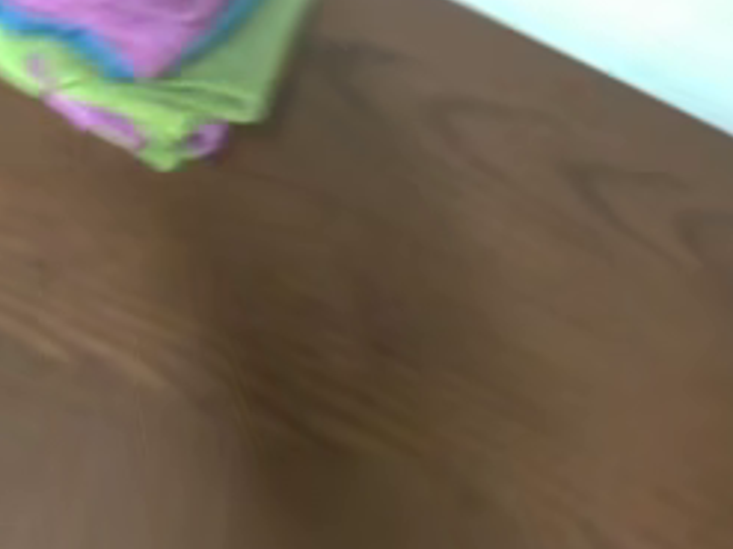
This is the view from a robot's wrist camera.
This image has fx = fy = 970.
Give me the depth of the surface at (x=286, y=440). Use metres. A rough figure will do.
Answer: 0.54 metres
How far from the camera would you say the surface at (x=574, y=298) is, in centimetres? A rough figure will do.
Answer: 65 centimetres
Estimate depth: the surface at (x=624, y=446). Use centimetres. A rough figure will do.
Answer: 61 centimetres
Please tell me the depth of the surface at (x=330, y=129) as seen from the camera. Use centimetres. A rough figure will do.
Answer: 63 centimetres
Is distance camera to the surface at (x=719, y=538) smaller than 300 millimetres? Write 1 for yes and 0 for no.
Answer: 0
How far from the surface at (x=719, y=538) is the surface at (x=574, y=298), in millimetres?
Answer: 179 millimetres
